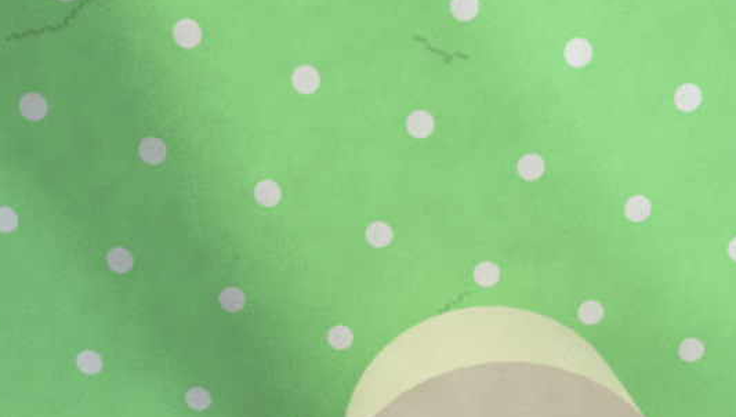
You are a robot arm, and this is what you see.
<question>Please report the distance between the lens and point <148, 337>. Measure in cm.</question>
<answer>Maybe 11.7cm.</answer>
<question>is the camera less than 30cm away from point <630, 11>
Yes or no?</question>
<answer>yes</answer>
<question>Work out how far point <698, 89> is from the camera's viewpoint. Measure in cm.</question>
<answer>I'd say 10.5cm.</answer>
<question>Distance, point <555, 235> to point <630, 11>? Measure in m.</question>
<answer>It comes to 0.036m.</answer>
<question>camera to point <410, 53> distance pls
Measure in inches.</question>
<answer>Around 4.2in.</answer>
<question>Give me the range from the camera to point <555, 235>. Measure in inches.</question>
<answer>Estimated at 4.3in.</answer>
